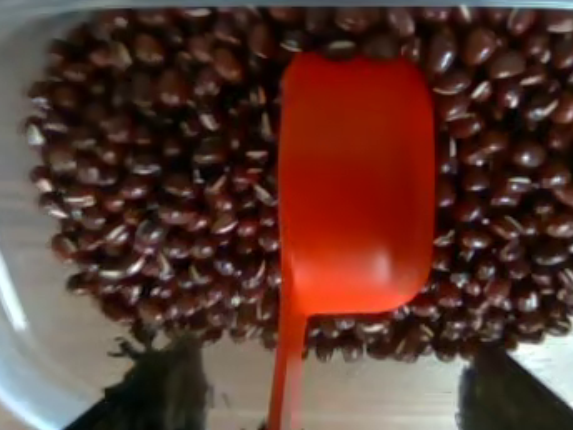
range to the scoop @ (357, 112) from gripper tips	46 mm.
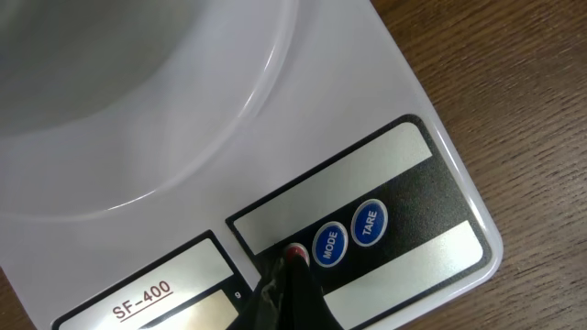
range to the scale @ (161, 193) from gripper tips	48 mm.
